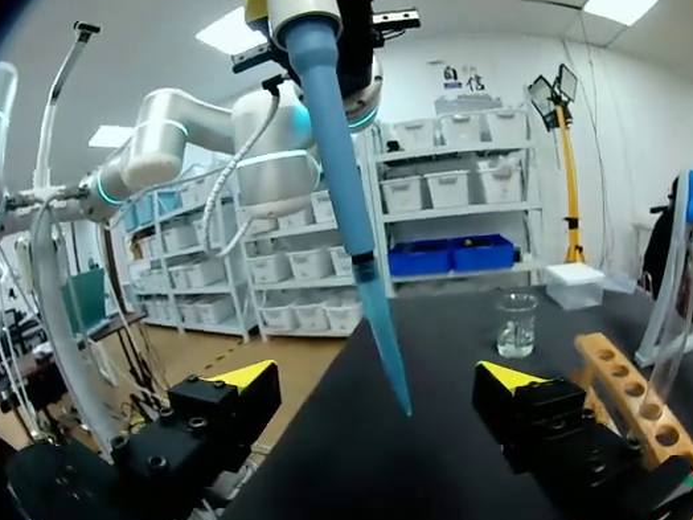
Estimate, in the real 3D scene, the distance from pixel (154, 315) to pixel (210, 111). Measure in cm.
380cm
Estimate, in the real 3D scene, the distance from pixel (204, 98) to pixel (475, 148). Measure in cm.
293cm
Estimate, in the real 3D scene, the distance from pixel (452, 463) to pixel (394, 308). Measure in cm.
46cm
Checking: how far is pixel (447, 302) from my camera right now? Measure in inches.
It's about 25in away.
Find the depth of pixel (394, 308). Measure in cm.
That's 65cm.
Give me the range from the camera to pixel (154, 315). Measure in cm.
Approximately 319cm.
